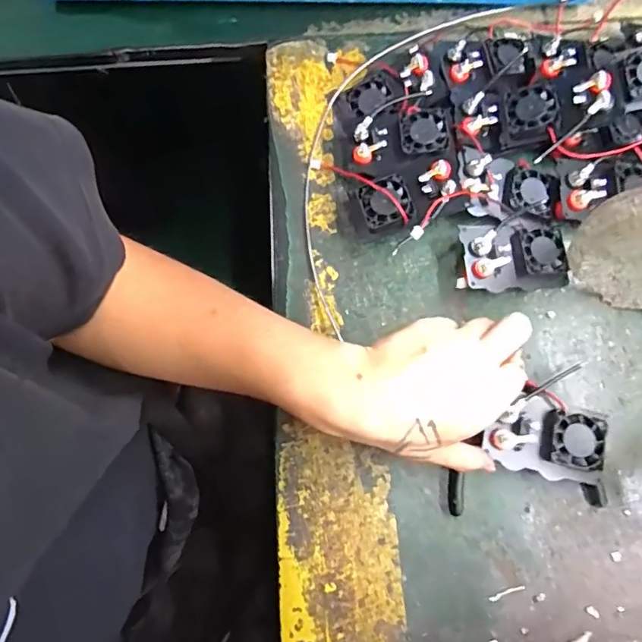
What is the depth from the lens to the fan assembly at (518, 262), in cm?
41.8
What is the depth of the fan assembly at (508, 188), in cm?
42.9
